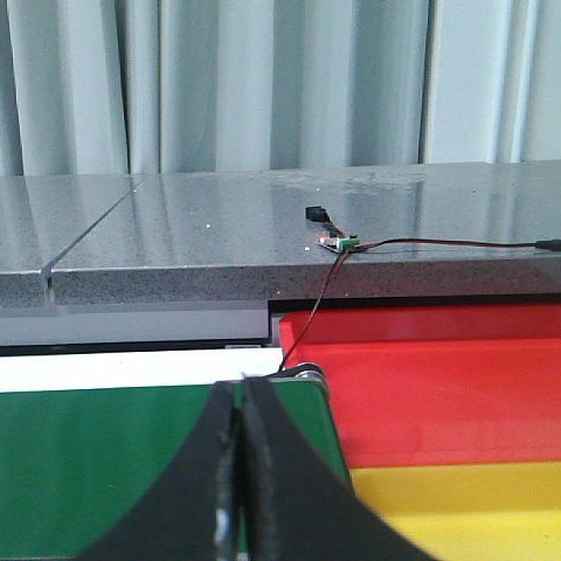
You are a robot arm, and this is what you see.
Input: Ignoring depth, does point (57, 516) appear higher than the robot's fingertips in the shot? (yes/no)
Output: No.
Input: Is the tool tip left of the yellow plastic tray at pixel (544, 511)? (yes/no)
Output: Yes.
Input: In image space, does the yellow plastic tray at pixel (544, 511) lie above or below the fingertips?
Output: Below.
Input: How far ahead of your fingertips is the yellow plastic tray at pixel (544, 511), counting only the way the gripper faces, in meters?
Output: 0.19
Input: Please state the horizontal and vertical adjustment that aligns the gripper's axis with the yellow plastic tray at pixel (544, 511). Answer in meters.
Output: 0.19 right, 0.20 down
